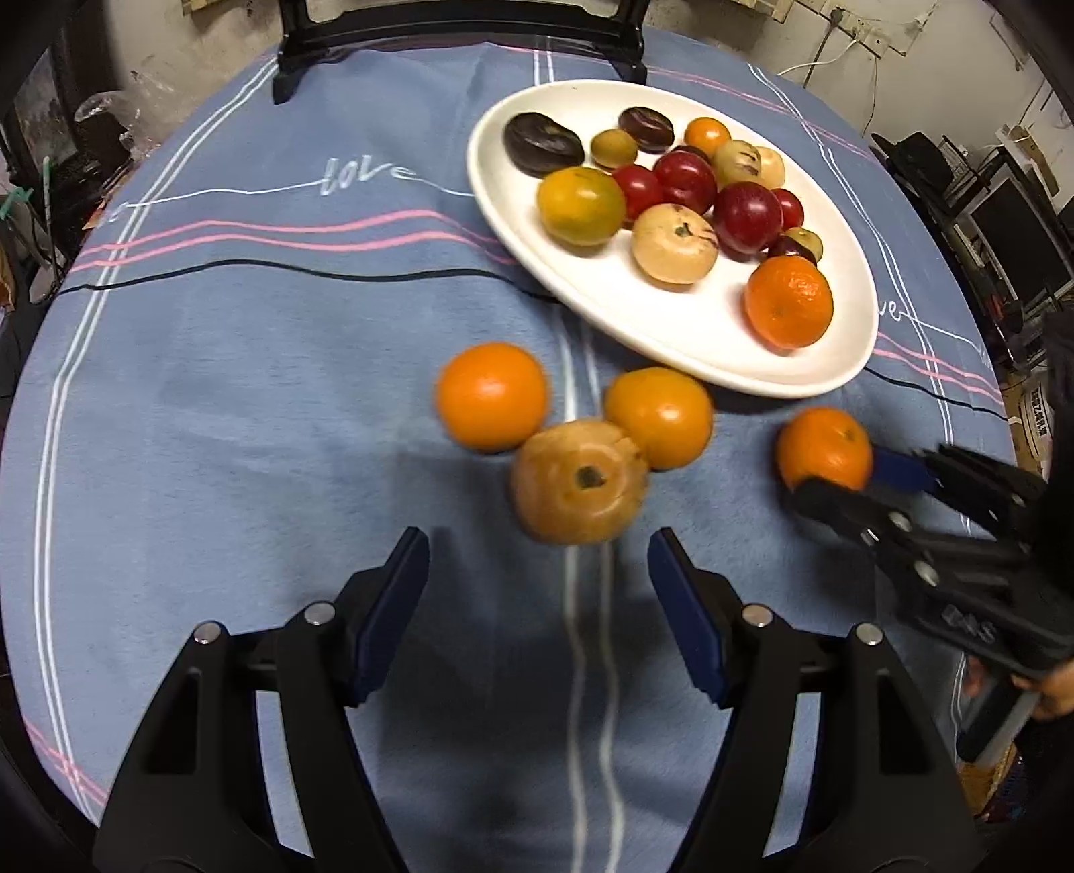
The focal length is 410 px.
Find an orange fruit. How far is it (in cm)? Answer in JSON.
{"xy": [490, 389], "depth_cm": 13.1}
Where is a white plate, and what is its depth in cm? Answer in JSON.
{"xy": [695, 332], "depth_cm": 17.8}
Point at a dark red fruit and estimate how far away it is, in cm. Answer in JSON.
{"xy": [747, 216], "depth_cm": 17.5}
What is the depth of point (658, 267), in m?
0.171
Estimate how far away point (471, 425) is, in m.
0.131
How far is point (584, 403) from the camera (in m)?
0.161
